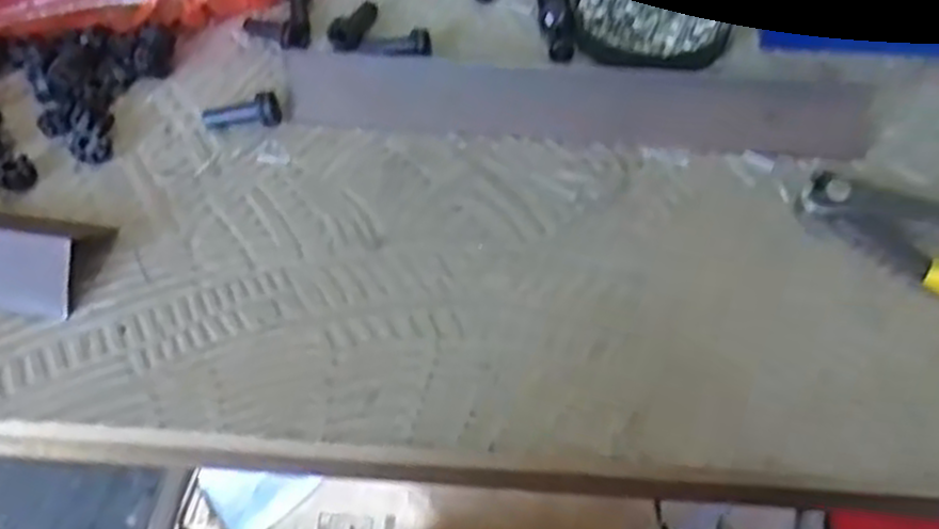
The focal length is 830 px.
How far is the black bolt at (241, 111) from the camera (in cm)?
41.6
